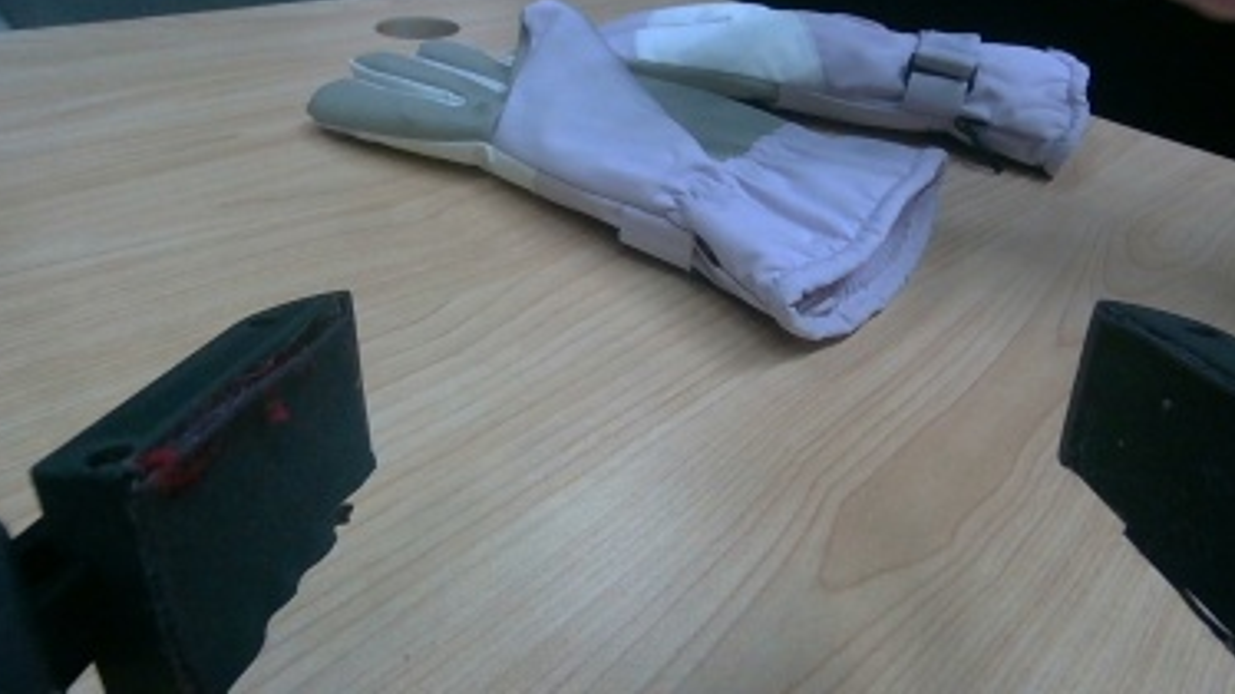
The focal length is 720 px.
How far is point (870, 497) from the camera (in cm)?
16.9
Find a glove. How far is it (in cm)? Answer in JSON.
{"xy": [780, 206], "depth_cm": 22.4}
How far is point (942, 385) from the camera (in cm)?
20.6
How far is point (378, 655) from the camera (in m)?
0.128
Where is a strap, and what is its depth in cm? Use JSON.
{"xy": [946, 54], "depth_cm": 32.9}
